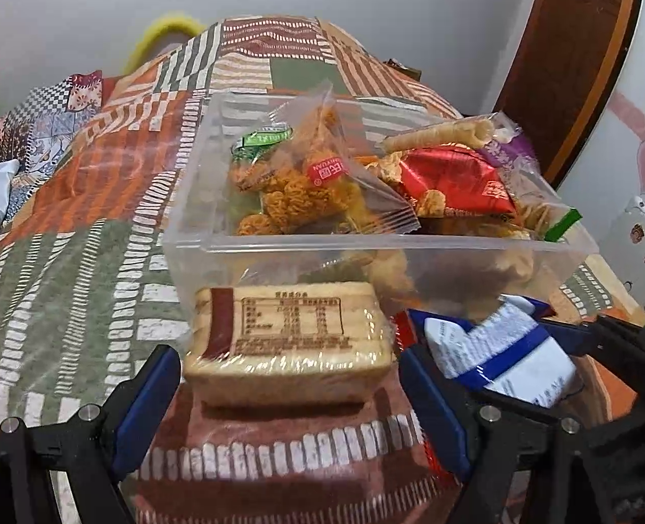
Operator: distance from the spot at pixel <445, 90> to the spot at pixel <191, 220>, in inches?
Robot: 87.5 inches
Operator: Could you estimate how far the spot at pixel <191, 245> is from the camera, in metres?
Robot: 0.099 metres
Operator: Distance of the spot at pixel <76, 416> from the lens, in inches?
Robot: 2.3 inches
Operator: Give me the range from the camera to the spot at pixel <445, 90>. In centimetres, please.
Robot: 178.4 centimetres
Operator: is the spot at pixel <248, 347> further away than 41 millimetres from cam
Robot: yes
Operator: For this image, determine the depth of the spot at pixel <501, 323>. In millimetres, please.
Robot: 132 millimetres
